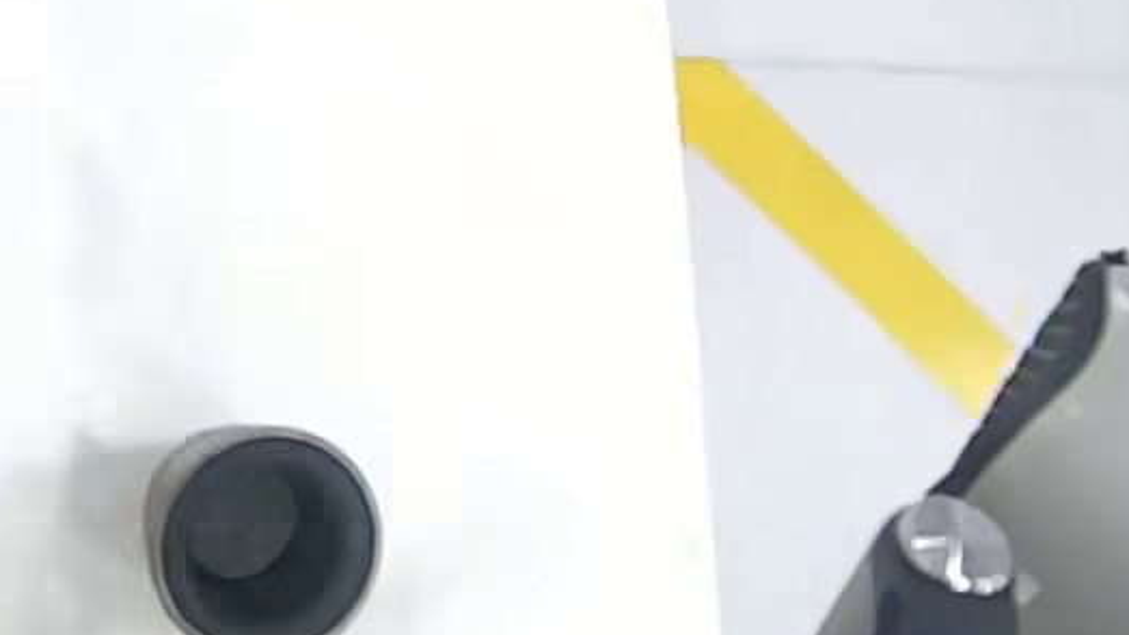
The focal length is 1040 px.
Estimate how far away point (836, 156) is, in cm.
102.1
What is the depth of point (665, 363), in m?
0.328
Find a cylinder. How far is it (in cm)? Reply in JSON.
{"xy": [266, 547], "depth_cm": 23.6}
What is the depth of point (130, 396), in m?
0.287
